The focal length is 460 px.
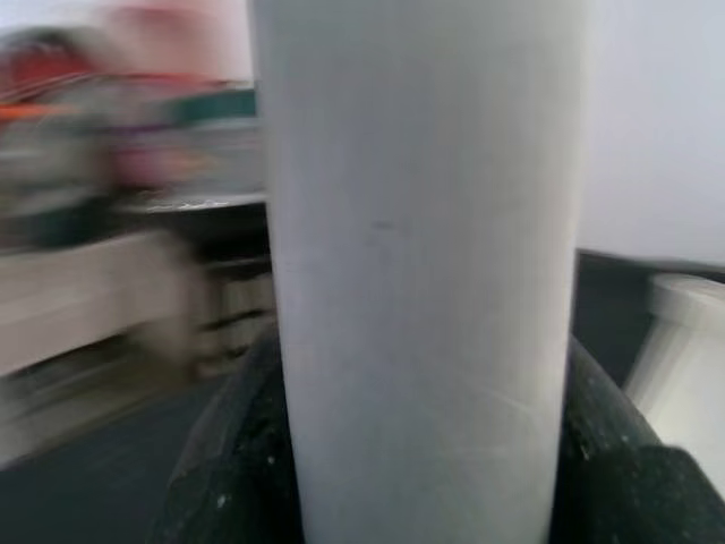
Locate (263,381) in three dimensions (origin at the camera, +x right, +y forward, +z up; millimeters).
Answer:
(-14, 63, -16)

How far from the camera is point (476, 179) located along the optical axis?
49 millimetres

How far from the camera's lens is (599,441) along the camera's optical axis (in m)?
0.058

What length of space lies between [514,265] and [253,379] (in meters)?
0.038

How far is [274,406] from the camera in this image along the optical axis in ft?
0.201

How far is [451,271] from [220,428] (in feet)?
0.118

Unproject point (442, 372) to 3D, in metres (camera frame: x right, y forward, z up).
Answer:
(0.009, 0.051, -0.012)

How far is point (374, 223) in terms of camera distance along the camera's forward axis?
0.050 meters

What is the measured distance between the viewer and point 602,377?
6.4 centimetres

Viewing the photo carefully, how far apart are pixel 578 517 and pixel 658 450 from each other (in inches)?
0.50

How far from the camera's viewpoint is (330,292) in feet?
0.170

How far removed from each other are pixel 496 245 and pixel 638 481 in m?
0.033

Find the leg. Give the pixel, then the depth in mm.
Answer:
(420, 283), 50 mm

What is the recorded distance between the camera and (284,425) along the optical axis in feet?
0.198

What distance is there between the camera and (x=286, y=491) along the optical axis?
5.9 centimetres
